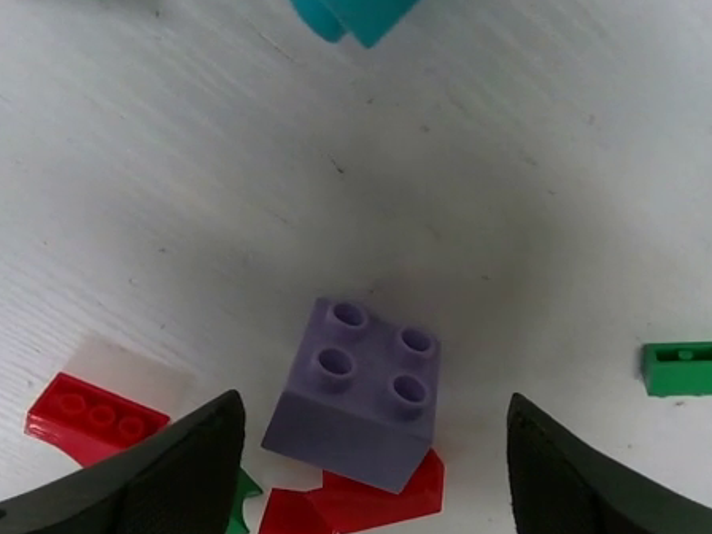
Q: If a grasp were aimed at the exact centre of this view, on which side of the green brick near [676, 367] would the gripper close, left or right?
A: Left
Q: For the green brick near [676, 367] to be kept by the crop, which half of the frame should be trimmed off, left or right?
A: Left
